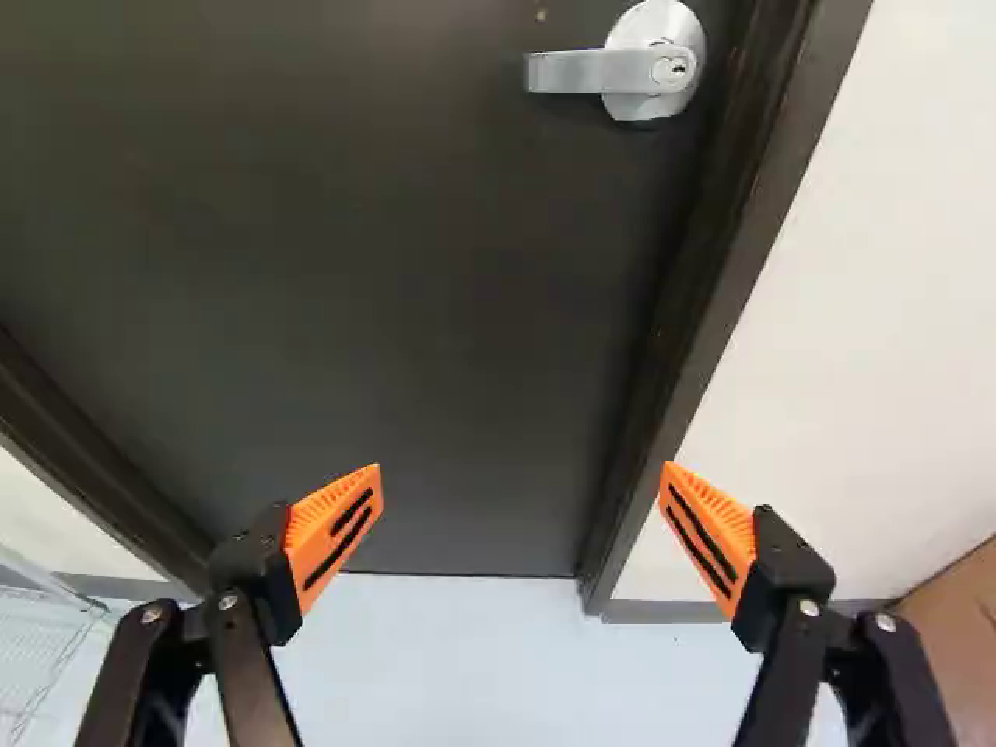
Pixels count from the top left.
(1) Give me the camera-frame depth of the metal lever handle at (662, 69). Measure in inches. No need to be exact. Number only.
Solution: 10
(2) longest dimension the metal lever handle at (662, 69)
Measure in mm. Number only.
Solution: 129
